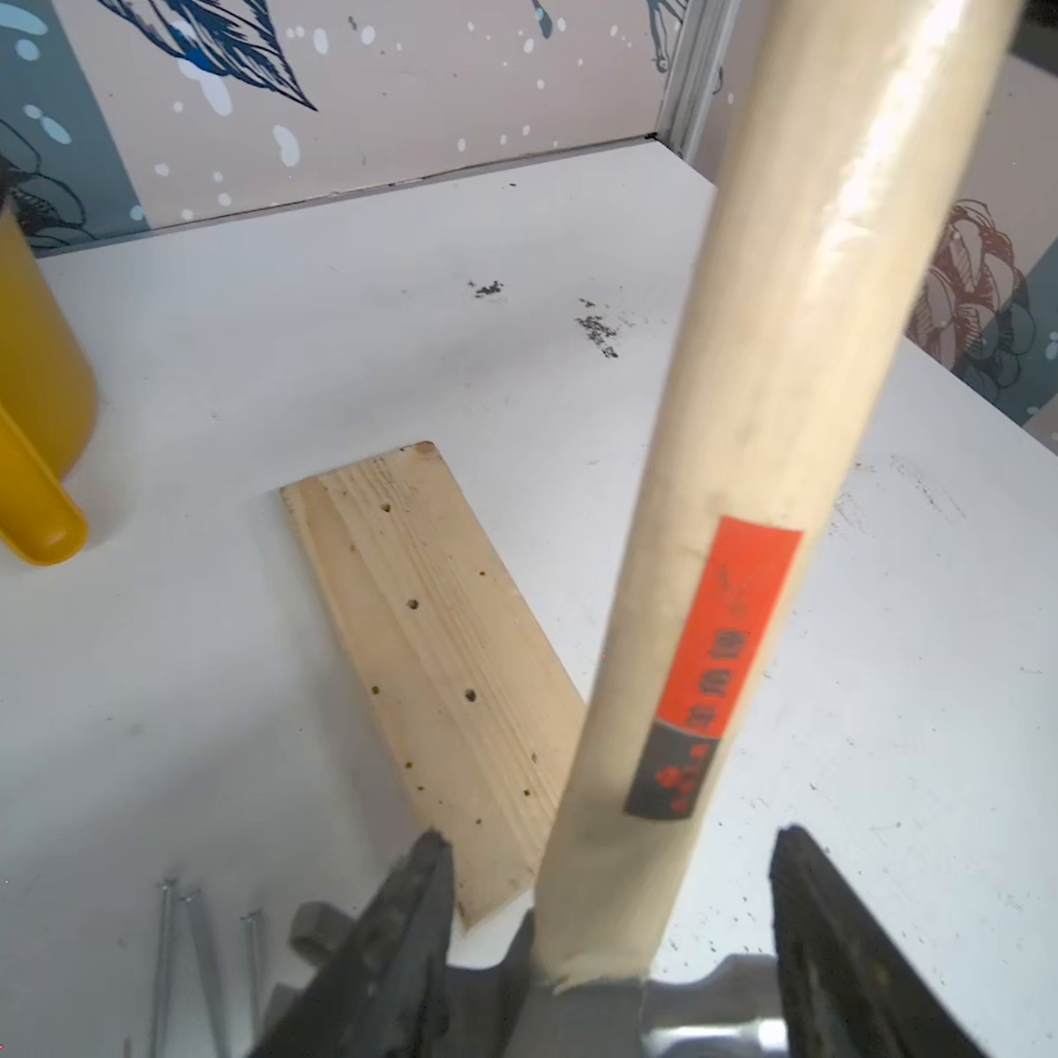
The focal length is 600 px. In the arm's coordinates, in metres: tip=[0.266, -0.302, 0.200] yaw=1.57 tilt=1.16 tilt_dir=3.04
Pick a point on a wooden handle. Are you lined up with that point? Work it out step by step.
Wooden handle: pixel (852, 145)
Spot straight below the gripper: (587, 876)
Error right in the picture: about 0.013 m
Error up in the picture: about 0.061 m
Picture right, in the arm's axes = (cos(yaw), sin(yaw)) = (cos(1.57), sin(1.57)) = (0.001, 1.000)
Picture up, in the arm's axes = (-sin(yaw), cos(yaw)) = (-1.000, 0.001)
Move = error right * picture right + error up * picture up = 0.013 * (0.001, 1.000) + 0.061 * (-1.000, 0.001) = (-0.061, 0.013) m
Target = tip + move = (0.266, -0.302) + (-0.061, 0.013) = (0.205, -0.289) m
Distance to move = sqrt((-0.061)^2 + 0.013^2) = 0.062 m
Lined up (within 0.02 m)? 0.062 >= 0.02, so no
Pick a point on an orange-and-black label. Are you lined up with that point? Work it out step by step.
Orange-and-black label: pixel (751, 553)
Spot straight below the gripper: (587, 876)
Error right in the picture: about 0.016 m
Error up in the picture: about 0.035 m
Picture right, in the arm's axes = (cos(yaw), sin(yaw)) = (cos(1.57), sin(1.57)) = (0.001, 1.000)
Picture up, in the arm's axes = (-sin(yaw), cos(yaw)) = (-1.000, 0.001)
Move = error right * picture right + error up * picture up = 0.016 * (0.001, 1.000) + 0.035 * (-1.000, 0.001) = (-0.035, 0.016) m
Target = tip + move = (0.266, -0.302) + (-0.035, 0.016) = (0.231, -0.286) m
Distance to move = sqrt((-0.035)^2 + 0.016^2) = 0.038 m
Lined up (within 0.02 m)? 0.038 >= 0.02, so no
